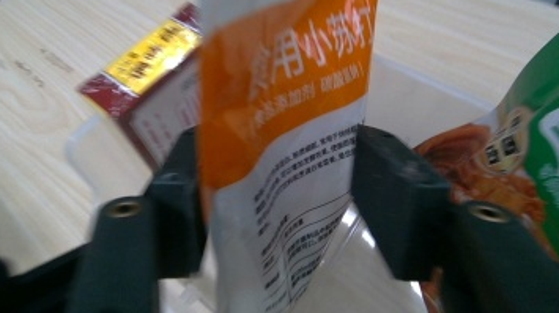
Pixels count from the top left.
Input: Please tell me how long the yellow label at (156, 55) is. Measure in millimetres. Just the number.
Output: 35
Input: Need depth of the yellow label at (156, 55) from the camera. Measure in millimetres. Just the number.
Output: 132
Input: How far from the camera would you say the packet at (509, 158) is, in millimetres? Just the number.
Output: 111
